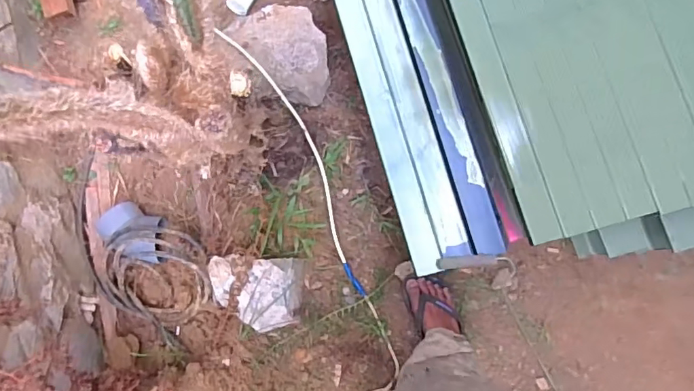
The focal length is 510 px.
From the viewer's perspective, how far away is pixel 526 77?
3.560ft

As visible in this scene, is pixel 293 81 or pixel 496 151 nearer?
pixel 496 151

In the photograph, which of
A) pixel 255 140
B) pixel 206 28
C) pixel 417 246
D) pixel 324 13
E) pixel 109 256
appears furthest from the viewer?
pixel 324 13

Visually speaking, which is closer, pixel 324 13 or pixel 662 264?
pixel 662 264

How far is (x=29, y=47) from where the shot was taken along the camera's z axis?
4.291ft

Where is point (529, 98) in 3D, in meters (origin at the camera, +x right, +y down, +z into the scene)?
(0.364, -0.196, 1.076)

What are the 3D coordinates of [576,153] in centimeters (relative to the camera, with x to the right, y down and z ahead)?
(44.7, -8.2, 105.5)

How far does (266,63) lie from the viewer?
50.19 inches

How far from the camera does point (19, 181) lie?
1.11 m

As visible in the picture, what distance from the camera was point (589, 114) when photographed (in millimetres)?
1064

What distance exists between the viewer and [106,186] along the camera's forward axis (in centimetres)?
132.2

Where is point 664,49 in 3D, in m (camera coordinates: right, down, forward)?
(0.615, -0.283, 1.070)

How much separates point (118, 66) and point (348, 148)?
27.72 inches

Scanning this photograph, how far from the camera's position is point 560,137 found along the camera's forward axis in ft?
3.47

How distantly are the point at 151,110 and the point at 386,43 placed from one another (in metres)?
0.65

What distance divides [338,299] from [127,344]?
0.56 meters

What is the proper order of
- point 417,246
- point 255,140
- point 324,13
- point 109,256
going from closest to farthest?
point 255,140 → point 417,246 → point 109,256 → point 324,13

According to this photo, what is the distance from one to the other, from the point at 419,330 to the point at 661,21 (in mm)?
824

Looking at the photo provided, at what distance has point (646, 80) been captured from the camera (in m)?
1.06

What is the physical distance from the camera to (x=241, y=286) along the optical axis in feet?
3.88

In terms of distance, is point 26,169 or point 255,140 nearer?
point 255,140

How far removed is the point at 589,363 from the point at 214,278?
0.93m

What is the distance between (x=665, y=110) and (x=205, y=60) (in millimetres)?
890
